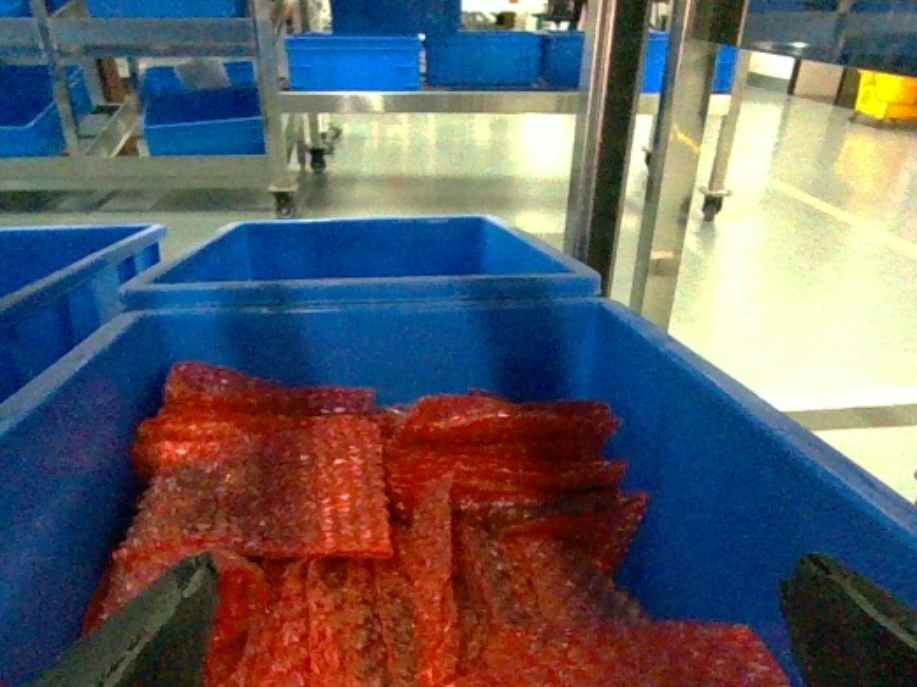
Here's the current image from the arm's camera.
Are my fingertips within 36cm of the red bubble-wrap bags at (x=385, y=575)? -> yes
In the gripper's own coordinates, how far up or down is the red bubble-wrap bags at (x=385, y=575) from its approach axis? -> 16.9cm down
